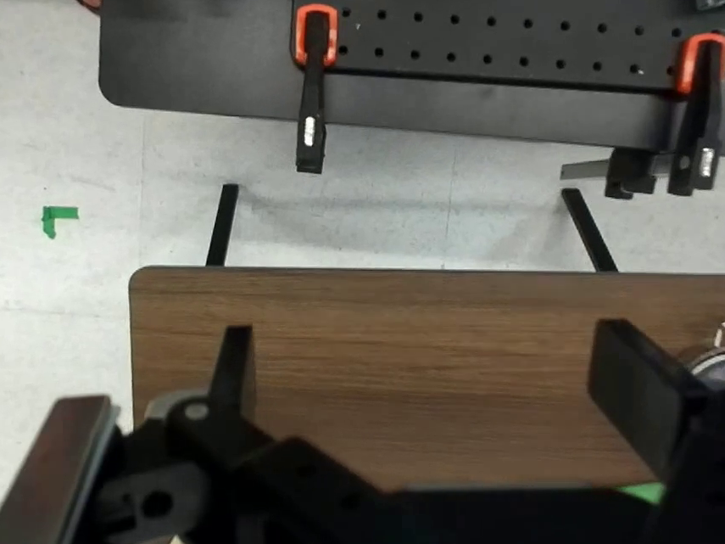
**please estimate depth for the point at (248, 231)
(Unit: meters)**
1.245 m

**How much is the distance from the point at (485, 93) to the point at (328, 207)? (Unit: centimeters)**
80.1 cm

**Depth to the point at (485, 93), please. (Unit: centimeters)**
45.2 cm

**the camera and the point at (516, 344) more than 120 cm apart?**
nope

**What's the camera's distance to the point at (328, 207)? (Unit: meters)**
1.237 m

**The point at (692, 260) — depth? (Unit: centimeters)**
125.9 cm

